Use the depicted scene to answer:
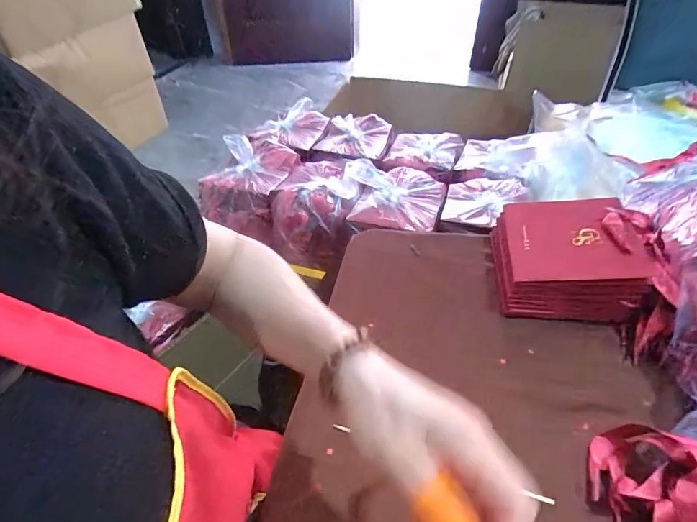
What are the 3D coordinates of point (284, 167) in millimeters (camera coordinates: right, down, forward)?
(-120, -179, 779)

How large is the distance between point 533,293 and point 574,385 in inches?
4.10

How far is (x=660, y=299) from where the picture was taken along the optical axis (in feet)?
1.351

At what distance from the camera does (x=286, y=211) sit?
2.226 ft

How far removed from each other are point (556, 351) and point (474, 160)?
0.510 metres

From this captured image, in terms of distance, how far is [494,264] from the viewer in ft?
1.703

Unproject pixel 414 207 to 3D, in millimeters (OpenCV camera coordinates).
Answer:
(113, -91, 680)

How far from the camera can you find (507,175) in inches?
29.78

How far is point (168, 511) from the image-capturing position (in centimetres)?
18.5

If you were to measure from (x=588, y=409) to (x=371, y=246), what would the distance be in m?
0.322

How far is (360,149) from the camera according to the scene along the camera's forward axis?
85.8 centimetres

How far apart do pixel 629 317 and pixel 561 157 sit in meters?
0.405

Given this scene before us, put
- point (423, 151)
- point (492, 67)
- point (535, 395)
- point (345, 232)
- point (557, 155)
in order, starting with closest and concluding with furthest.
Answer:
point (535, 395) < point (345, 232) < point (557, 155) < point (423, 151) < point (492, 67)

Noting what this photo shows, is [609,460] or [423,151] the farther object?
[423,151]

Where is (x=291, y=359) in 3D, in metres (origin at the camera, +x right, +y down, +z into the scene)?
(-0.041, 0.070, 0.292)

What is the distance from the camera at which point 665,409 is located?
381 mm

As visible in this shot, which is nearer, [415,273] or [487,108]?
[415,273]

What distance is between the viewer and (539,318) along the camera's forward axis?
0.464 meters

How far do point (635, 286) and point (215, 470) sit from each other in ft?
1.420

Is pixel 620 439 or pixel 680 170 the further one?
pixel 680 170

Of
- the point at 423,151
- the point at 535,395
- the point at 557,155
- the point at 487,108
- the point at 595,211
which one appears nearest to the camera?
the point at 535,395

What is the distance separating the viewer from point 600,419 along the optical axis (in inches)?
14.93
